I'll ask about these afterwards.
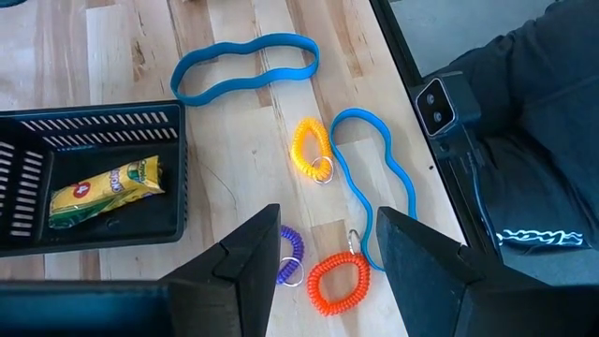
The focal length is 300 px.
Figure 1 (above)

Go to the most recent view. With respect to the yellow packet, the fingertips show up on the right side of the frame.
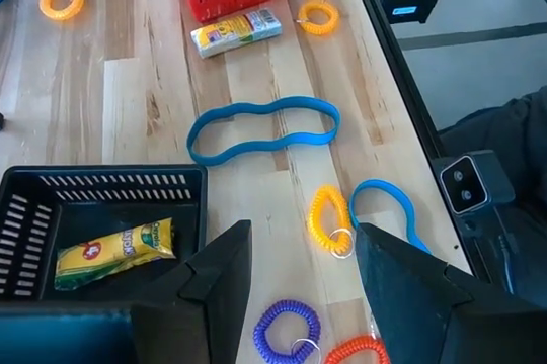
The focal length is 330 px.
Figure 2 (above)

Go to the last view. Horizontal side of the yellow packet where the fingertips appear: right
